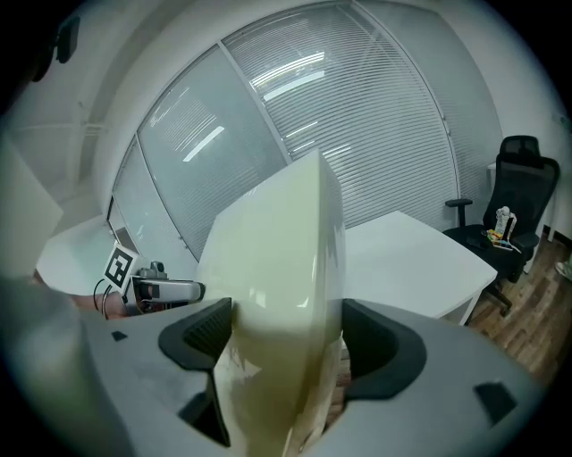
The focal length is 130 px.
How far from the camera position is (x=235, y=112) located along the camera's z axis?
1.978ft

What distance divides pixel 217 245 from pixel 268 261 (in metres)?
0.095

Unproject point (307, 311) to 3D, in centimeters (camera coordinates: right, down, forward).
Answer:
(1.2, 4.8, 7.1)

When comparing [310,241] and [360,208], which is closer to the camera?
[310,241]

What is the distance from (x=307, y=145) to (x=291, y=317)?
0.764m

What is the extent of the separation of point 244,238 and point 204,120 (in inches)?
38.74

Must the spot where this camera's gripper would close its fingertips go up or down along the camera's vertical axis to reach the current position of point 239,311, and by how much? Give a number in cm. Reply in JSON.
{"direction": "down", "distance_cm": 1.9}

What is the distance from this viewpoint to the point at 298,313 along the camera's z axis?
74mm

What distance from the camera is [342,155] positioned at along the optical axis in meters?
0.634

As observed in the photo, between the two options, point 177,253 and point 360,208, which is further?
point 177,253

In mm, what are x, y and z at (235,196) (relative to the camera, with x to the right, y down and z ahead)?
(-319, -204, 791)

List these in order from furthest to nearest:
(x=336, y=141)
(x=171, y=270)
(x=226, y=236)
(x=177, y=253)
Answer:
1. (x=171, y=270)
2. (x=177, y=253)
3. (x=336, y=141)
4. (x=226, y=236)

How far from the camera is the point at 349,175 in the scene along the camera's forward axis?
66.7 centimetres

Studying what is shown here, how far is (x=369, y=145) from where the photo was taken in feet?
1.925

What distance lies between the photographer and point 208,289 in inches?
5.65

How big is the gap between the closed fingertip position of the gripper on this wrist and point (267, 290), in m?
0.015

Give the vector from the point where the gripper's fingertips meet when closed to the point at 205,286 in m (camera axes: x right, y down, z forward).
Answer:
(-0.100, 0.022, 0.047)

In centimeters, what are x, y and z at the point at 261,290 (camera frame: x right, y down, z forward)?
(-2.0, 4.8, 9.9)

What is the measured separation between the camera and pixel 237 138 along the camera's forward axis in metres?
0.660

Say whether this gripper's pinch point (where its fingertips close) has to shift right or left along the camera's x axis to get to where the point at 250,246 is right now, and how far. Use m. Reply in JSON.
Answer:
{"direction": "left", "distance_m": 0.027}

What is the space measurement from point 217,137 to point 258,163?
0.323 metres

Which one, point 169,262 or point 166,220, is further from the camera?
point 169,262

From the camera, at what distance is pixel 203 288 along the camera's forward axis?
15.6cm

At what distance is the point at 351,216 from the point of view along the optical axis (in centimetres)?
74.6

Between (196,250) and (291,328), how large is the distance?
1210mm

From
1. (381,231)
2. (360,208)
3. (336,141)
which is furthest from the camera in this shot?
(360,208)

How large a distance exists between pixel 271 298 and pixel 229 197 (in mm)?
829
